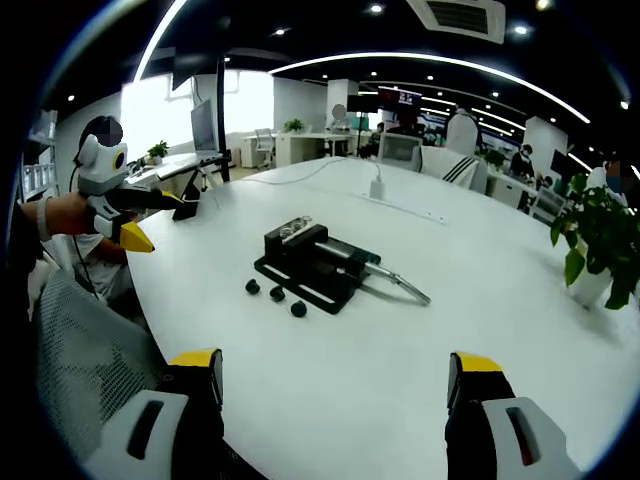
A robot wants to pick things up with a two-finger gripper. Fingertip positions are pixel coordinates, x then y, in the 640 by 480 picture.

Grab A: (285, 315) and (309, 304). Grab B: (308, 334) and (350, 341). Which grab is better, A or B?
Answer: A

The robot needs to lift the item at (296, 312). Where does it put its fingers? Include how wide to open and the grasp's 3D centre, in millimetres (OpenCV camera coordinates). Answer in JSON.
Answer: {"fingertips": [[282, 313], [315, 310]], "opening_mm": 39, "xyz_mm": [-38, 68, 241]}

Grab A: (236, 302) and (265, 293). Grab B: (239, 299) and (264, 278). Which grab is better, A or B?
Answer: B

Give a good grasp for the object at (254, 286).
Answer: [[239, 293], [267, 286]]

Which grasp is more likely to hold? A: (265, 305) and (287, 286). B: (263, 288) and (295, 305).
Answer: A

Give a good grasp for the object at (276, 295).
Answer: [[267, 303], [287, 290]]

